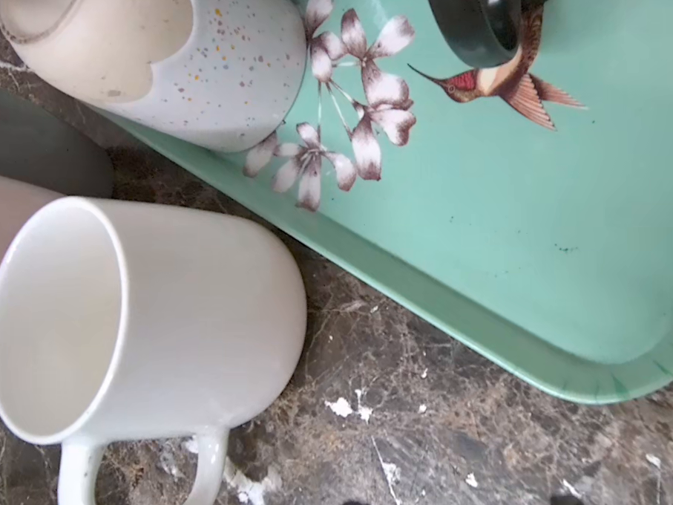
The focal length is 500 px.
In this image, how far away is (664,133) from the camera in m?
0.16

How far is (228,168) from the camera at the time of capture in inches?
11.39

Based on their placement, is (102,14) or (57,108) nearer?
(102,14)

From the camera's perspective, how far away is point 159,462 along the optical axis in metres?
0.30

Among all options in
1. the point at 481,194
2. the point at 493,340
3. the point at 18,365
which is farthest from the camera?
the point at 18,365

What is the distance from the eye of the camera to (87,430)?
189 mm

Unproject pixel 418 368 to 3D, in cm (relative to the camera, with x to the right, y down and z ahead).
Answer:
(3.7, 4.7, 21.4)

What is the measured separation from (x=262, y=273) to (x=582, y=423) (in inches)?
5.68

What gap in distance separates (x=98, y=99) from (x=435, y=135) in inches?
5.43

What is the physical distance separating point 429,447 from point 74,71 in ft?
0.64

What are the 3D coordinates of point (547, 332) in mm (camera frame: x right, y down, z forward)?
(81, 29, 179)

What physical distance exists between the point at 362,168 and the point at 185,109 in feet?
0.27

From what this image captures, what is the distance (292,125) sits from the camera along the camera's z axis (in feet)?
0.89

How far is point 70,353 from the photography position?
24.4 centimetres

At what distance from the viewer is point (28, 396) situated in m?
0.22

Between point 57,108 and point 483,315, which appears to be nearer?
point 483,315

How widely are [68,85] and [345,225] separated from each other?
0.388ft

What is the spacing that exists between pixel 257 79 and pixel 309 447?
0.16m

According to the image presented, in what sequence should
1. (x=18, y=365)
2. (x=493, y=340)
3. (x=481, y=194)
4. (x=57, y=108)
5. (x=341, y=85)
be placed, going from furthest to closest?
1. (x=57, y=108)
2. (x=341, y=85)
3. (x=18, y=365)
4. (x=481, y=194)
5. (x=493, y=340)

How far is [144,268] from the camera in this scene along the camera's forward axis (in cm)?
19.2

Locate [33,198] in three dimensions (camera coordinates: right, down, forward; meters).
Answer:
(-0.128, -0.023, 0.262)

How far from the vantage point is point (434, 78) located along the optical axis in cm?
22.2

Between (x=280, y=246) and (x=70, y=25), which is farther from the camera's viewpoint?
(x=280, y=246)
